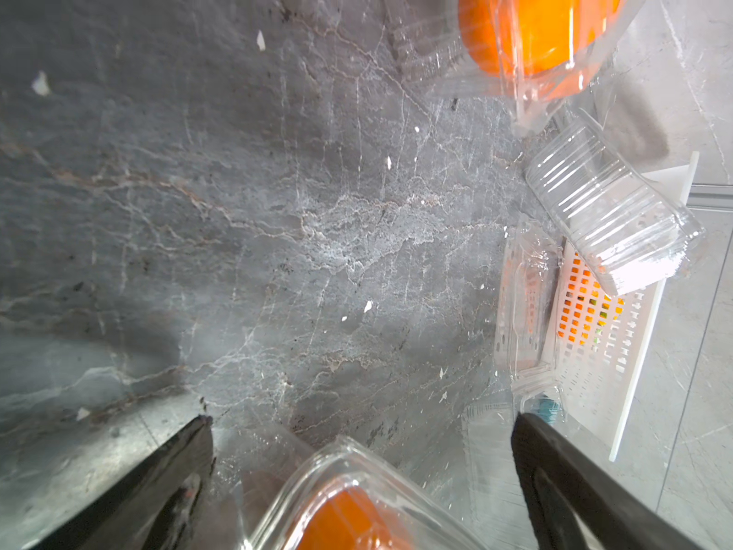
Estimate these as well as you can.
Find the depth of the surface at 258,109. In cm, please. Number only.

10.1

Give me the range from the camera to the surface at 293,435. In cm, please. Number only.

14.5

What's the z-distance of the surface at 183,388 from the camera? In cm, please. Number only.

10.5

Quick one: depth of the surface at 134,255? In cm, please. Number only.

8.7

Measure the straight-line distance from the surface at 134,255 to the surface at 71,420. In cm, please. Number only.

4.5

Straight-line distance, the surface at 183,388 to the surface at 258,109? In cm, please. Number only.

9.1

